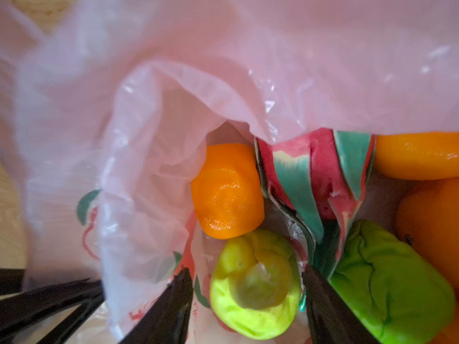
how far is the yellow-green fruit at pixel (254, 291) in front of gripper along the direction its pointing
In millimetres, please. 18 mm.
